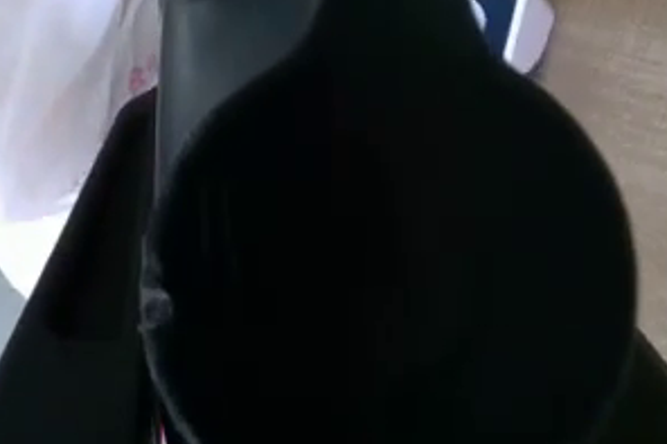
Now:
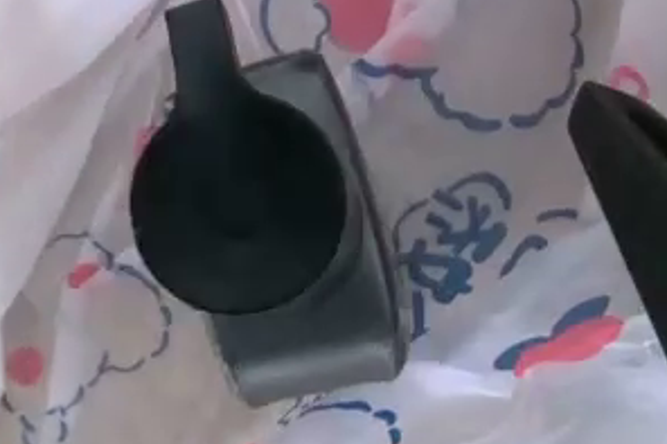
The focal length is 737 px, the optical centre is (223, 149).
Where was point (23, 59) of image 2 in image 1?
[69, 57]
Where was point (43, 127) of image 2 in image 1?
[87, 85]
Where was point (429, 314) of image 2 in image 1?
hidden
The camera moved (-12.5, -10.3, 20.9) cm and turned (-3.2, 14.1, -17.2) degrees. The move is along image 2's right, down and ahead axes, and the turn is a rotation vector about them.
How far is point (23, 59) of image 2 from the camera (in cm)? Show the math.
In image 1: (69, 57)
Lens distortion: small
With the camera's turn undone = (69, 57) rotated by (3.2, -14.1, 17.2) degrees = (-89, -68)
Disparity in y = -68 - 59 = -127 px
Pixels from centre = -68 - 149 = -217 px
Depth = (focal length * move down - pixels from centre * move ahead) / disparity = (737 * (-10.3) - (-217) * 20.9) / (-127) = (-7591.1 - (-4535.3)) / (-127) = -3055.8 / (-127) = 24.1 cm
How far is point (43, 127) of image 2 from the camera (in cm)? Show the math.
In image 1: (87, 85)
Lens distortion: small
With the camera's turn undone = (87, 85) rotated by (3.2, -14.1, 17.2) degrees = (-78, -32)
Disparity in y = -32 - 127 = -159 px
Pixels from centre = -32 - 149 = -181 px
Depth = (focal length * move down - pixels from centre * move ahead) / disparity = (737 * (-10.3) - (-181) * 20.9) / (-159) = (-7591.1 - (-3782.9)) / (-159) = -3808.2 / (-159) = 24.0 cm
